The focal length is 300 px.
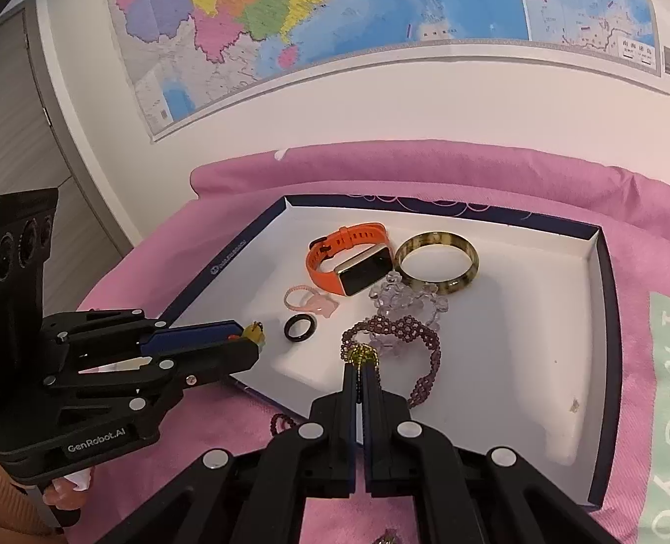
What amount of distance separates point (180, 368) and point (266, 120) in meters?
0.391

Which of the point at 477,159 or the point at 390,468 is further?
the point at 477,159

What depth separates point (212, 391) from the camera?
0.601 feet

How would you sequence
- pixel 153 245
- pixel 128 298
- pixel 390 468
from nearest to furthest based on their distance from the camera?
pixel 390 468, pixel 128 298, pixel 153 245

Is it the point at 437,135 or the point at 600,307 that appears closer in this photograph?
the point at 600,307

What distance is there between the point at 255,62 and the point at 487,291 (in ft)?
1.318

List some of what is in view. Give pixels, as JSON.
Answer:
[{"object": "purple beaded bracelet", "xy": [399, 336]}]

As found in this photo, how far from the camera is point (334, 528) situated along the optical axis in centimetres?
10.3

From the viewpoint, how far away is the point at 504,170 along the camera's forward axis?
0.814 feet

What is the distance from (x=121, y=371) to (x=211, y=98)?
0.481 meters

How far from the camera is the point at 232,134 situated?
1.505 ft

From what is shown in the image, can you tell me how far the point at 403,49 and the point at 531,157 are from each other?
6.53 inches

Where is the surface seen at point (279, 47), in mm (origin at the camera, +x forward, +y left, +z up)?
(304, 76, 287)

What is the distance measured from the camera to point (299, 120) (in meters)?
0.374

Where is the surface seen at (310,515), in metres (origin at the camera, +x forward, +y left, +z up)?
(0.111, 0.014, -0.116)

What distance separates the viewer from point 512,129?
0.776ft

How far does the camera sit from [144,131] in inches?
23.87

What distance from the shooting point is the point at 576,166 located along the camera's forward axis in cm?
20.4
